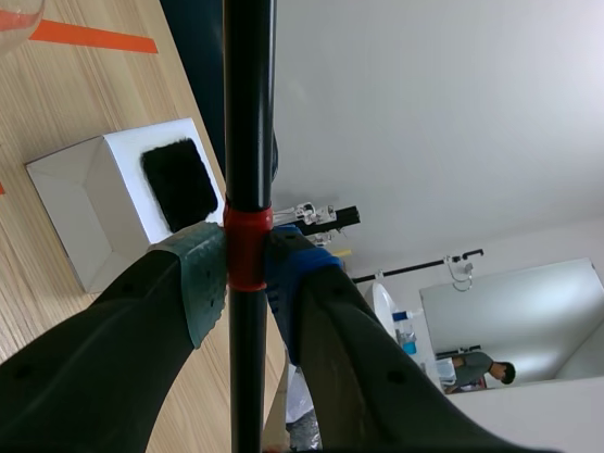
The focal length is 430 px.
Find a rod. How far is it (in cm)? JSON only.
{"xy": [247, 134], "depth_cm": 10.5}
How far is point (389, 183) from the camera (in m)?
2.029
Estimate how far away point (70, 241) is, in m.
0.336
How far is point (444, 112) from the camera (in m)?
1.644
